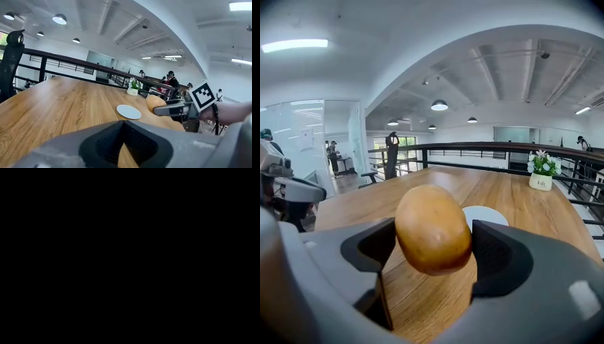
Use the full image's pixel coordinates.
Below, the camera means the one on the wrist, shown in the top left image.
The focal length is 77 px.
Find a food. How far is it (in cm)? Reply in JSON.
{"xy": [155, 101], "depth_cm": 24.4}
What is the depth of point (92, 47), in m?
5.215
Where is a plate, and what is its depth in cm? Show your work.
Position in the image: (129, 111)
Edges: (116, 107), (141, 117)
Size in pixels = sqrt((141 - 116)^2 + (117 - 107)^2) = 27 px
Physical size: about 15.5 cm
Distance from the camera = focal length * physical size / size in pixels = 77 * 15.5 / 27 = 44.2 cm
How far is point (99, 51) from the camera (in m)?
5.410
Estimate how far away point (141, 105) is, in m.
0.633
